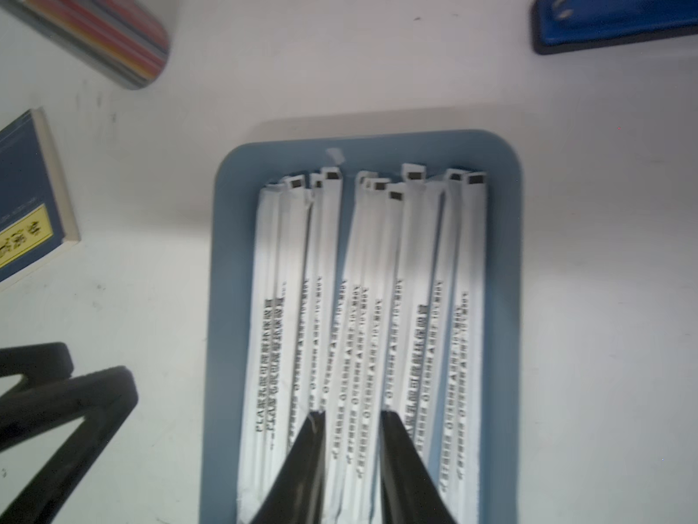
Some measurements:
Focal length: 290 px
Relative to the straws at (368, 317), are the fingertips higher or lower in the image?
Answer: Lower.
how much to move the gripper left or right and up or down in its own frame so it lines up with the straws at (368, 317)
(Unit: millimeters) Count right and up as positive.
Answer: 16, -34
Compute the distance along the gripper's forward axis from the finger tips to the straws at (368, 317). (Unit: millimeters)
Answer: 101
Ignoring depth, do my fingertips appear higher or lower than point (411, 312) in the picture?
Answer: Lower.
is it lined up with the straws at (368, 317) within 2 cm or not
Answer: No.
